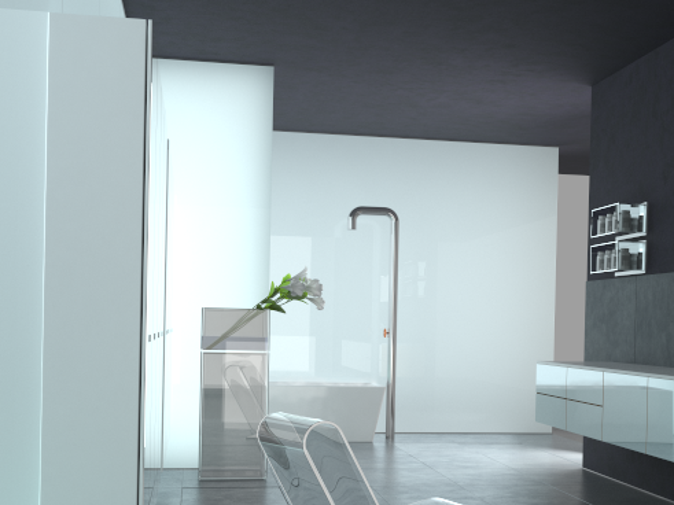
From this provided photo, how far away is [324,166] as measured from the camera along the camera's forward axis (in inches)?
612

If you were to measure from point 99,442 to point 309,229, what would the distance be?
10599 millimetres

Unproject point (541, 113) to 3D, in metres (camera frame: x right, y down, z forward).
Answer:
(2.28, -1.56, 13.58)

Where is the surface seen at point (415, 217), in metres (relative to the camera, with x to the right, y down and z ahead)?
(1.00, -0.45, 15.65)

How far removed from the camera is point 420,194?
15.7 meters

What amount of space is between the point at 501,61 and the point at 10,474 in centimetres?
780

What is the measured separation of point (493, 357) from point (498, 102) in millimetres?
3969

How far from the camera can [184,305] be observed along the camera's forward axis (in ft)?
37.6

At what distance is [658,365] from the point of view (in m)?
9.87

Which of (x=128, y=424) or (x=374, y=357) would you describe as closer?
(x=128, y=424)

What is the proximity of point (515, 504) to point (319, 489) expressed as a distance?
3418 millimetres

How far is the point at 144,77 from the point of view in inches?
199

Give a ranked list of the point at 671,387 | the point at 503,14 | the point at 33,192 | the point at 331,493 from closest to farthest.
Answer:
1. the point at 33,192
2. the point at 331,493
3. the point at 671,387
4. the point at 503,14

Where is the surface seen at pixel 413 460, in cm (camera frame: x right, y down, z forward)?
(78, 212, 1233)

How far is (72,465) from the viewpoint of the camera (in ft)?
16.2

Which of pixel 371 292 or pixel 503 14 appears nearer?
pixel 503 14

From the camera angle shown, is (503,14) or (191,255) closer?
(503,14)

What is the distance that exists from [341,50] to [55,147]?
6.19 m

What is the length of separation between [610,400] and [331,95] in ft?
17.7

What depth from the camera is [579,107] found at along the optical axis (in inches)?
518

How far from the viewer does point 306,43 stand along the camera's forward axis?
10.7m

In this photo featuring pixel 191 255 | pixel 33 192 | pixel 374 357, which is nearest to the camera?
pixel 33 192

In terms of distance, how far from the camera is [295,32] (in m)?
10.4
